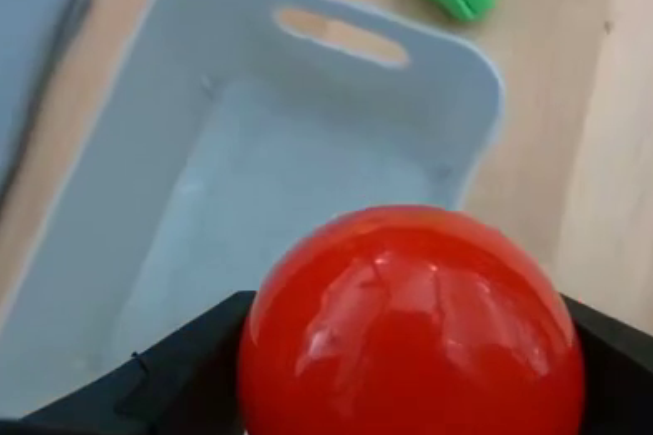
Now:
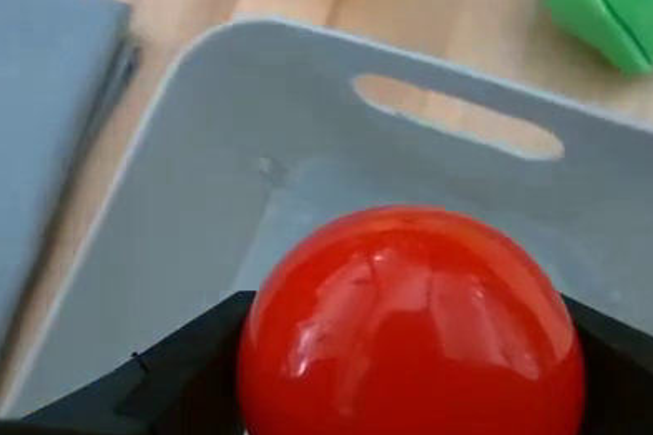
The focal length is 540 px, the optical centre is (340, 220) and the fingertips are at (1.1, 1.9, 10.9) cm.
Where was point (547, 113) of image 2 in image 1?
[399, 30]
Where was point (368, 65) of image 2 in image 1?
[288, 0]
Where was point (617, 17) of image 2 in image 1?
out of view
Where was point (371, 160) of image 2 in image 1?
[285, 78]
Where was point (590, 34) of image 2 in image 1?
out of view
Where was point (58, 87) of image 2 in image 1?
[26, 19]
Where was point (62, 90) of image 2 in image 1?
[30, 21]
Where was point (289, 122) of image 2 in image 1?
[228, 46]
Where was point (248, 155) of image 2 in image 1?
[197, 71]
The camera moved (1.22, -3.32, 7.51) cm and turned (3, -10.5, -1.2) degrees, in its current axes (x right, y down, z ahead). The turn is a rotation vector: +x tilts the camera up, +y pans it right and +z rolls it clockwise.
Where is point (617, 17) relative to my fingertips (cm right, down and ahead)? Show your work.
Match in image 1: out of view, so can't triangulate
Depth by eye ≈ 16.8 cm
Right of the camera = (x - centre x) * depth / focal length = (617 - 340) * 16.8 / 540 = 8.6 cm
Down from the camera = (y - centre y) * depth / focal length = (17 - 220) * 16.8 / 540 = -6.3 cm
From the fingertips = (right, down, depth) - fingertips = (8.6, -6.3, 16.8) - (1.1, 1.9, 10.9) = (7.5, -8.2, 5.9) cm
Between the fingers? no
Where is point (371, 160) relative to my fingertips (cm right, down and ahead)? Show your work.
Match in image 1: (285, 78)
Lens distortion: small
Corrected for the turn = (285, 78) rotated by (-3, 10.5, 1.2) degrees = (387, 108)
Parallax in y = 108 - 160 = -52 px
Pixels from centre = 108 - 220 = -112 px
Depth = (focal length * move down - pixels from centre * move ahead) / parallax = (540 * (-3.32) - (-112) * 7.51) / (-52) = (-1792.8 - (-841.12)) / (-52) = -951.68 / (-52) = 18.3 cm
Right of the camera = (x - centre x) * depth / focal length = (371 - 340) * 18.3 / 540 = 1.1 cm
Down from the camera = (y - centre y) * depth / focal length = (160 - 220) * 18.3 / 540 = -2.0 cm
From the fingertips = (right, down, depth) - fingertips = (1.1, -2.0, 18.3) - (1.1, 1.9, 10.9) = (0.0, -3.9, 7.4) cm
Between the fingers? no
